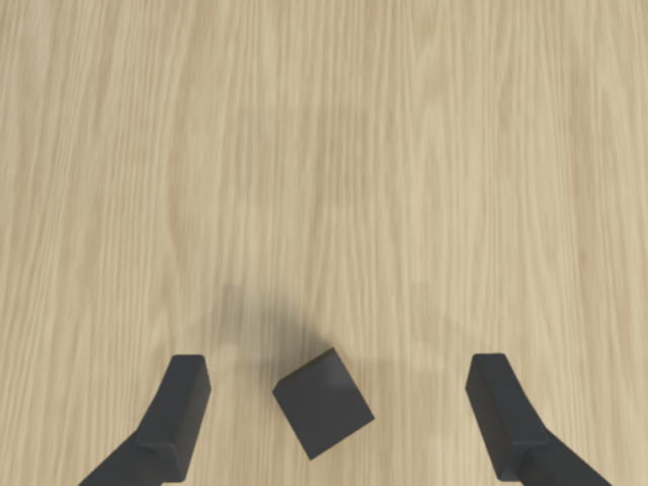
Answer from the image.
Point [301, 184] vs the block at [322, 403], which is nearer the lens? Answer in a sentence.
Point [301, 184] and the block at [322, 403] differ in depth, and the closer of them is the block at [322, 403].

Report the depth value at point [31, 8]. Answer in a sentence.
Judging by eye, point [31, 8] is 199mm from the camera.

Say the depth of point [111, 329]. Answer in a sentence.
The camera is separated from point [111, 329] by 174mm.

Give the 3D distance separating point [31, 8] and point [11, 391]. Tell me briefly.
Straight-line distance, point [31, 8] to point [11, 391]: 174mm.

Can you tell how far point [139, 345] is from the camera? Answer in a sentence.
The z-distance from the camera to point [139, 345] is 173mm.

